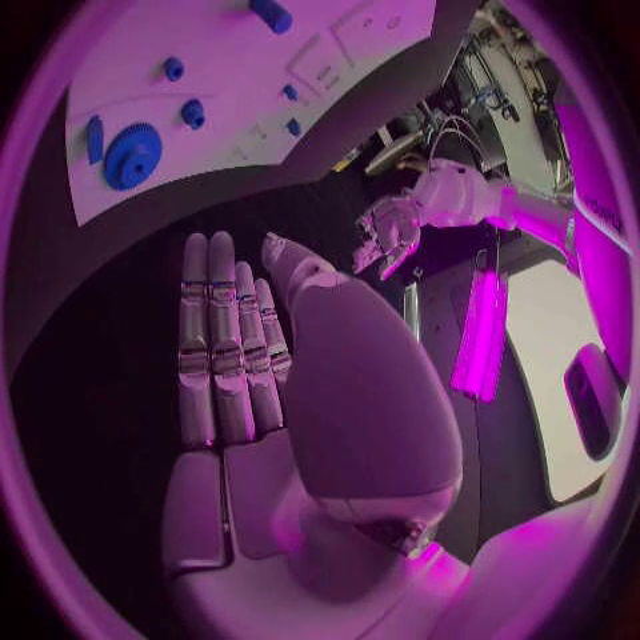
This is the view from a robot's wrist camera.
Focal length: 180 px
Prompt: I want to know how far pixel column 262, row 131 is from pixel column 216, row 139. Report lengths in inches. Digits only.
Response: 3.3

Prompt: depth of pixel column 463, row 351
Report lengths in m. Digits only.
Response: 0.413

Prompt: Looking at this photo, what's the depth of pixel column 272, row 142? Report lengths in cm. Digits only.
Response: 26.6

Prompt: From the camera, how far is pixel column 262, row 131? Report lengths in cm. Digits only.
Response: 21.9

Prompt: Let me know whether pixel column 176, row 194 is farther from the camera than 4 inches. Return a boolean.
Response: true

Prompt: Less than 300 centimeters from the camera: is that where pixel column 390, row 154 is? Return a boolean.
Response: true

